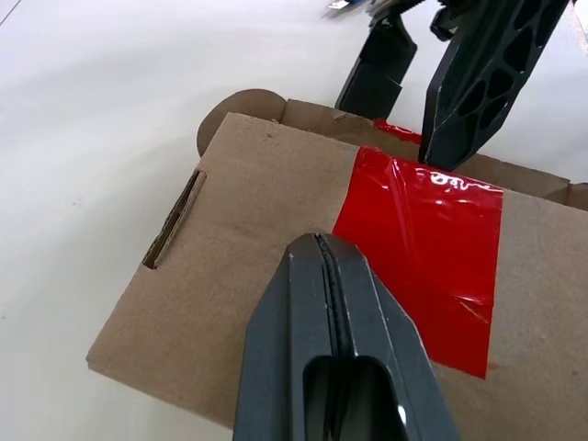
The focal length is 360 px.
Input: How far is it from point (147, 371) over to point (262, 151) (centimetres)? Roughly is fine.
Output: 7 cm
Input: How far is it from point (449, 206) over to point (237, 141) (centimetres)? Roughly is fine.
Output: 7 cm
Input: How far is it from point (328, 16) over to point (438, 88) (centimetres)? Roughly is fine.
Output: 17 cm
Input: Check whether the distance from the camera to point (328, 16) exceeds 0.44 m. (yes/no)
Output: no
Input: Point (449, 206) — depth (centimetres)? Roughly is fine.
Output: 11 cm
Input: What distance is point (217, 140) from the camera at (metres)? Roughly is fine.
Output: 0.12 m
